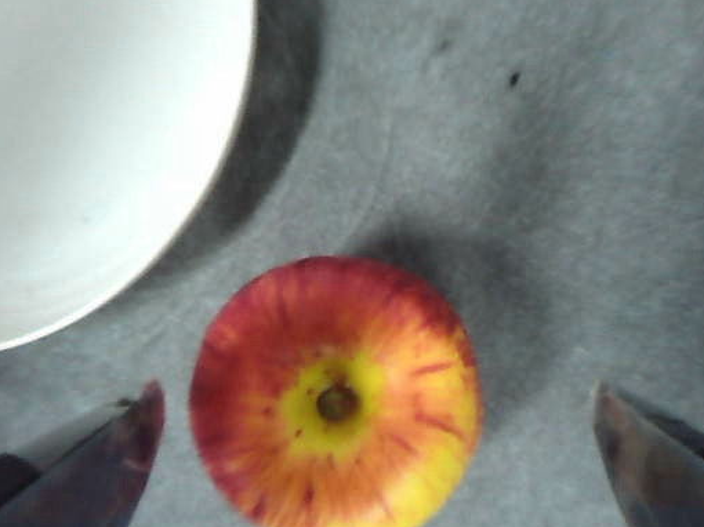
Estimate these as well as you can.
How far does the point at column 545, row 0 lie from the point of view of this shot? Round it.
0.19m.
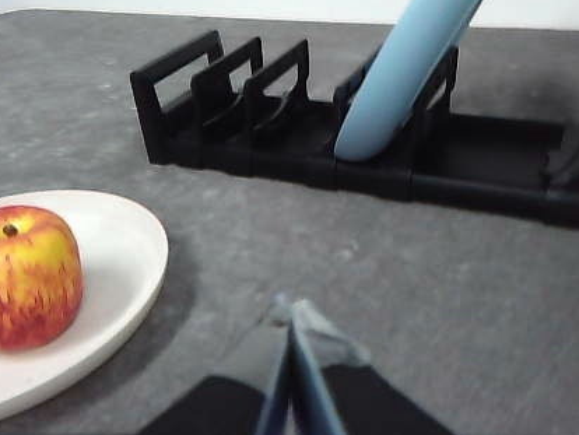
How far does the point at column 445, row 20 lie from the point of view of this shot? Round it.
0.35m.
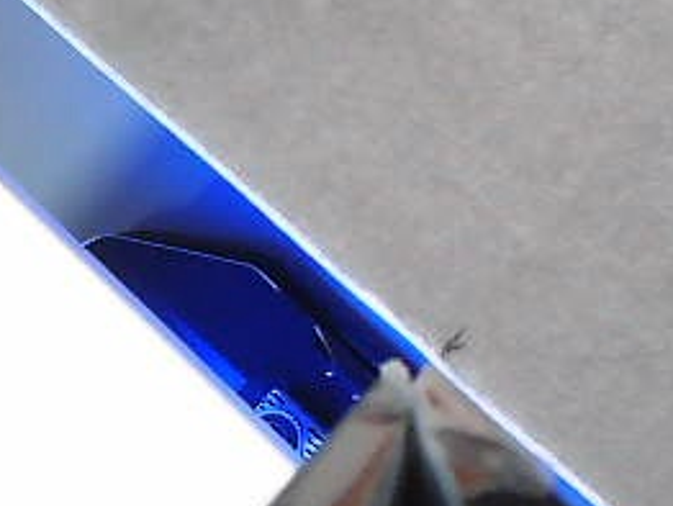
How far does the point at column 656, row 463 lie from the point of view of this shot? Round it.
0.34m.
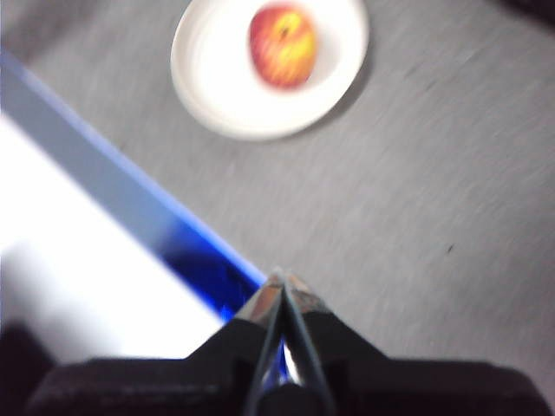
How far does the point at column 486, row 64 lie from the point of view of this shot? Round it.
0.40m.
